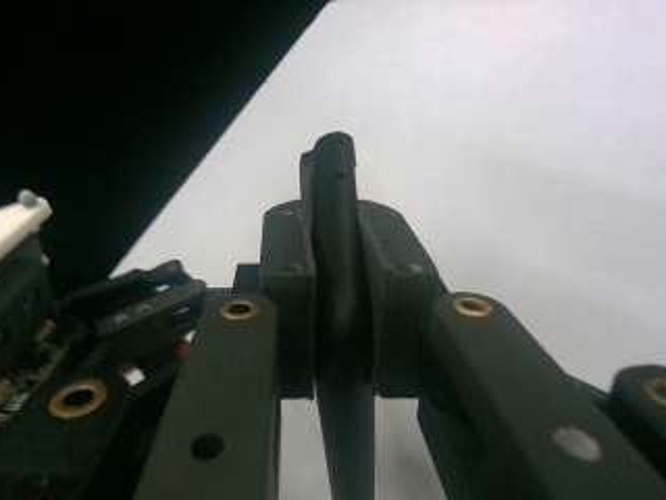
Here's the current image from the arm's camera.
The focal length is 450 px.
Q1. Need to know the nearer one: the spot at pixel (585,305) or the spot at pixel (344,451).
(1) the spot at pixel (585,305) (2) the spot at pixel (344,451)
A1. 2

Q2. Who is nearer to the camera, the spot at pixel (257,180) or the spot at pixel (481,84)?
(1) the spot at pixel (481,84) (2) the spot at pixel (257,180)
A2. 1

Q3. Please report the distance between the lens and the spot at pixel (569,219).
(1) 0.154 m (2) 0.256 m
A3. 2

